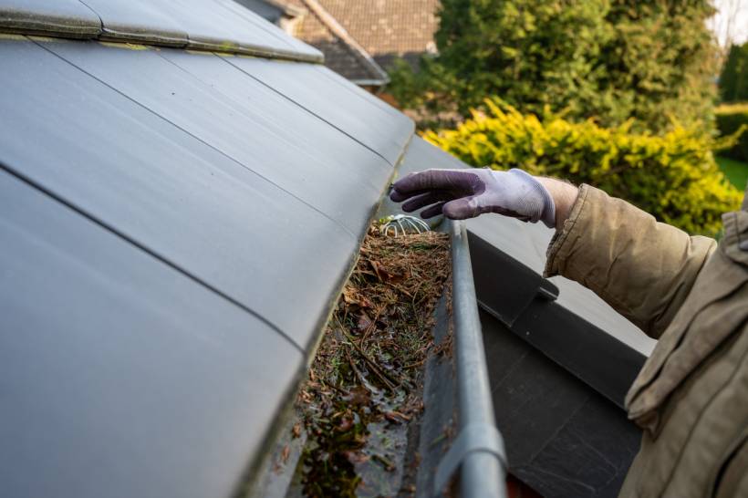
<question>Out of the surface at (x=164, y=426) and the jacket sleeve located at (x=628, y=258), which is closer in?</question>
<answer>surface at (x=164, y=426)</answer>
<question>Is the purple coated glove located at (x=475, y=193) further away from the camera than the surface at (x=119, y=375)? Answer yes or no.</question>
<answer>Yes</answer>
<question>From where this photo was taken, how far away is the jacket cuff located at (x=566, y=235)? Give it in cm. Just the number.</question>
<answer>134</answer>
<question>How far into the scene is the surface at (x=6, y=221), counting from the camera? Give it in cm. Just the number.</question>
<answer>88</answer>
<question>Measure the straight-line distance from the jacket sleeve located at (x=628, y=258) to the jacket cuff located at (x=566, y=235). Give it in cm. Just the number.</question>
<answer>8</answer>
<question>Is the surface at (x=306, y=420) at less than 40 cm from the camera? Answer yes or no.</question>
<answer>No</answer>
